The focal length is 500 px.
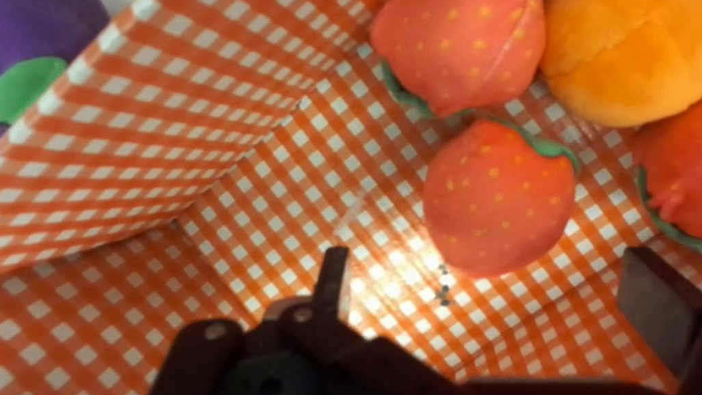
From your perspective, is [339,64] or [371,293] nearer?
[339,64]

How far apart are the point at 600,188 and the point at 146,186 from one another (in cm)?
16.7

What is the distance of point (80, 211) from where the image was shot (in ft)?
0.54

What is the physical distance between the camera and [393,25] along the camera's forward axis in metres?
0.15

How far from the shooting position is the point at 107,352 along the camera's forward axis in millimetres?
180

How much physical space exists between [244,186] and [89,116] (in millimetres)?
91

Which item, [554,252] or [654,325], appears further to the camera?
[554,252]

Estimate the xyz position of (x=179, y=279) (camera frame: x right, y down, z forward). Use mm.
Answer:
(-70, 34, 213)

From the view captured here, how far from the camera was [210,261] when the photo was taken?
22.3cm

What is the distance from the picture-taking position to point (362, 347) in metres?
0.10

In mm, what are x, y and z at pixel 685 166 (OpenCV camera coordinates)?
(100, -9, 145)

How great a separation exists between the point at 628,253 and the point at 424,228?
0.08 meters

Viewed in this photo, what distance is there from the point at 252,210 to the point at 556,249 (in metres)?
0.13

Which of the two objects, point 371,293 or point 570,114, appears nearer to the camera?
point 570,114

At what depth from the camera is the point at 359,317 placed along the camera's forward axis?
8.68 inches

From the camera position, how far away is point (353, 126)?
0.20 m

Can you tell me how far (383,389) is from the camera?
85mm

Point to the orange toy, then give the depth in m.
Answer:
[647,34], 0.132 m
